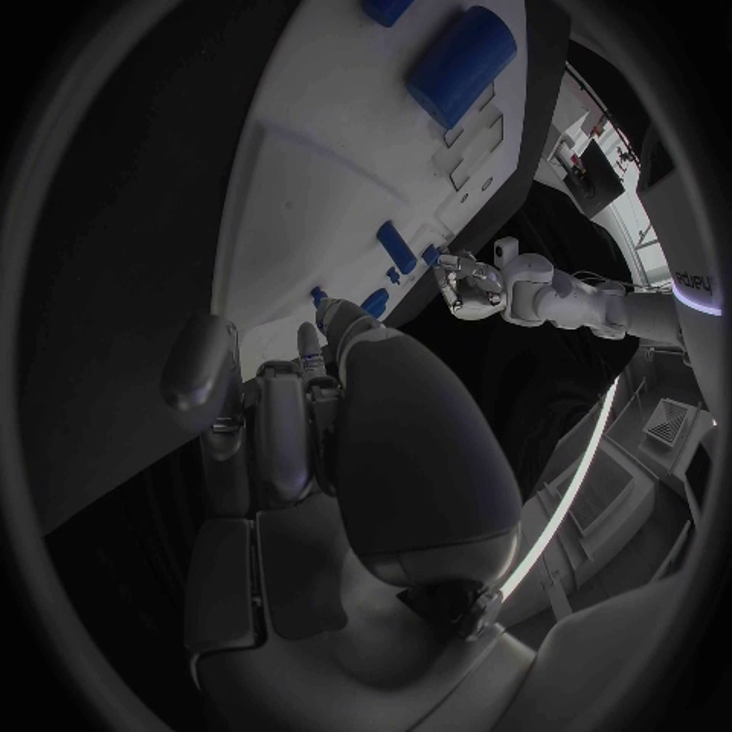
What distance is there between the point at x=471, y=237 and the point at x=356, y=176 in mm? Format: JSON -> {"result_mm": 450}
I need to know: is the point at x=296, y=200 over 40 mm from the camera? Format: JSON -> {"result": true}
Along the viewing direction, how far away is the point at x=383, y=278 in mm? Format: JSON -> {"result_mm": 283}
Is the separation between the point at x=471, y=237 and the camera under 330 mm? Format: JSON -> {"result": false}
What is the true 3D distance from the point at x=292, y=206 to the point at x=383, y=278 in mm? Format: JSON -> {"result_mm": 208}
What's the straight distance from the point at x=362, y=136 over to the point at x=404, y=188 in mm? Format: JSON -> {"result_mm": 74}
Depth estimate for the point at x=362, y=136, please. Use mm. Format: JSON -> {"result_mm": 90}
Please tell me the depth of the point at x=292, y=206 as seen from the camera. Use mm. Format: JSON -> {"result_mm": 89}
